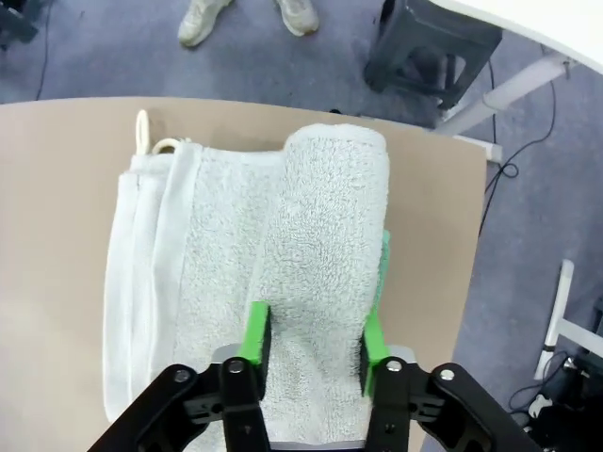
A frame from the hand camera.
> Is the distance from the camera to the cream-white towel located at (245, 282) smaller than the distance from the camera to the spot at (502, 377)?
Yes
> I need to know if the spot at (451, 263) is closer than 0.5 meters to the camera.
Yes
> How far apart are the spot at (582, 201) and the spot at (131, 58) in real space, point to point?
About 188.2 centimeters
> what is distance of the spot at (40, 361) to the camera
About 24.0 centimeters
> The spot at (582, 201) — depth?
About 104.9 centimeters
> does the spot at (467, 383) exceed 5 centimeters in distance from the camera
Yes
